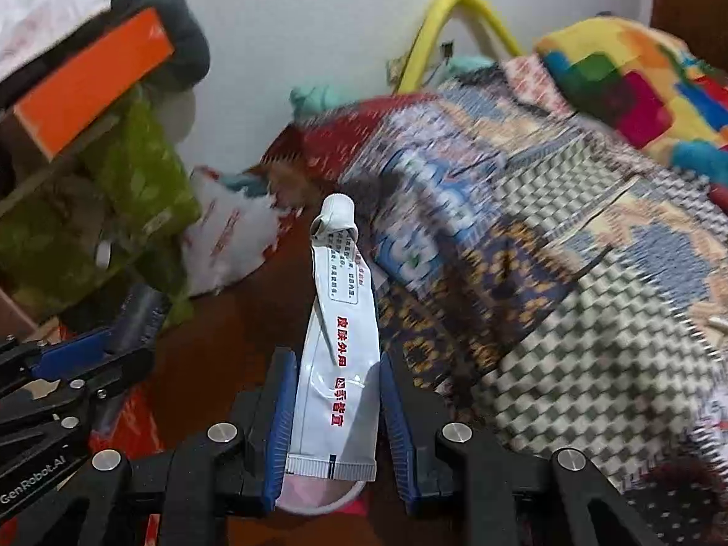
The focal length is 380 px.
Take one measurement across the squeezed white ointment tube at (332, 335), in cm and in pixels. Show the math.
Actual size ≈ 2.6 cm
Edge pixels: (306, 333), (378, 340)
Size in pixels = √((378 - 306)² + (340 - 333)²) = 72 px
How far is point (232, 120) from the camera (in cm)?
106.1
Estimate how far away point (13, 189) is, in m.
0.429
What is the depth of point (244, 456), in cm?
7.4
